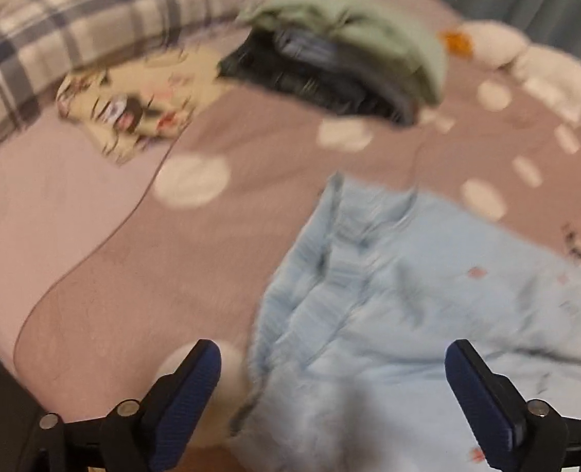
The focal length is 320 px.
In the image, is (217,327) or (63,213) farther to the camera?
(63,213)

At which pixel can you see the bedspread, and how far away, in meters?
(141, 274), 0.218 meters

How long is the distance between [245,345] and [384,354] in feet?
0.296

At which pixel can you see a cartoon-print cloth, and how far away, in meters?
(130, 104), 0.310 meters

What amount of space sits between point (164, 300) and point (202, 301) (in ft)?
0.090

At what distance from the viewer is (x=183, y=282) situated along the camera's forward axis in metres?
0.221

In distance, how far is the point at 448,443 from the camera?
0.513ft

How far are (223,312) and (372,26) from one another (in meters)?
0.343

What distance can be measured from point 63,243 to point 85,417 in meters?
0.141

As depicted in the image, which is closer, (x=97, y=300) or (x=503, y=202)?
(x=97, y=300)

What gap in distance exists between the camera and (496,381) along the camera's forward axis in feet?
0.230

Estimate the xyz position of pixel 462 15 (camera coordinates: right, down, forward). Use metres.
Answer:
(0.665, -0.944, 0.948)

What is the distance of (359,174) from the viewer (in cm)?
32.7

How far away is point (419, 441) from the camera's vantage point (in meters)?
0.156

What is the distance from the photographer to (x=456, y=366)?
89 millimetres

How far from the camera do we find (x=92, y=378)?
16.6 centimetres

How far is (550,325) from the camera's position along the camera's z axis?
0.203 m

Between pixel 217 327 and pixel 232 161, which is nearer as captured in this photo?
pixel 217 327

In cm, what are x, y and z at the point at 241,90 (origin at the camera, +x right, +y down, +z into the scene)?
(-6.4, -17.6, 35.6)

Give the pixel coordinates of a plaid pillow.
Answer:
(54, 44)
